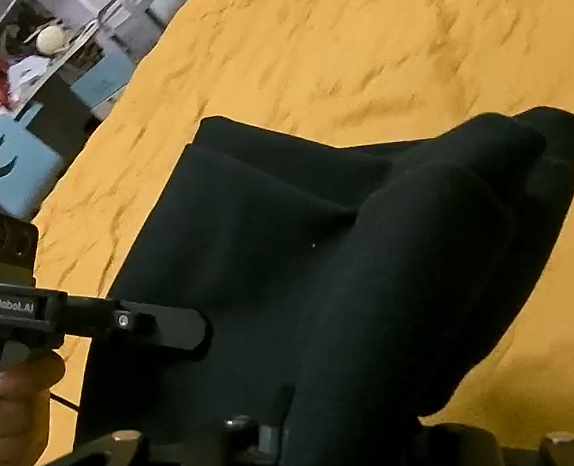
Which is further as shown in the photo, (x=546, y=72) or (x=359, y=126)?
(x=359, y=126)

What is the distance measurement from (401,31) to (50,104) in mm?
2496

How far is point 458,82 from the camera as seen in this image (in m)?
0.654

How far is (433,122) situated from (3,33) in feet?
11.269

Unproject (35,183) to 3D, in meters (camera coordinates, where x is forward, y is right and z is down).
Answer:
(2.511, -1.358, -0.286)

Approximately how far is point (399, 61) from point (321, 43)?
286 millimetres

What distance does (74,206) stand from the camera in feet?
4.053

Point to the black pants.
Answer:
(282, 259)

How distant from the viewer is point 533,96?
1.815 feet

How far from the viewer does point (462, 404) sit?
0.371 meters

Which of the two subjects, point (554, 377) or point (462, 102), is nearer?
point (554, 377)

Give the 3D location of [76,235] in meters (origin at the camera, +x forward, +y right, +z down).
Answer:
(1.148, -0.503, -0.004)

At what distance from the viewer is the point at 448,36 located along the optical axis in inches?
29.15

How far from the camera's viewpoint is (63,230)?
3.953 ft

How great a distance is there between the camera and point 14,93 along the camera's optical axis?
275.3 centimetres

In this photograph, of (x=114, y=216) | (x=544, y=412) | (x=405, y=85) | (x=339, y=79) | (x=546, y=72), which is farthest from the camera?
(x=114, y=216)

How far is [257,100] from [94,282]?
19.04 inches

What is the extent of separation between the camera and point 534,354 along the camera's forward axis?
360 mm
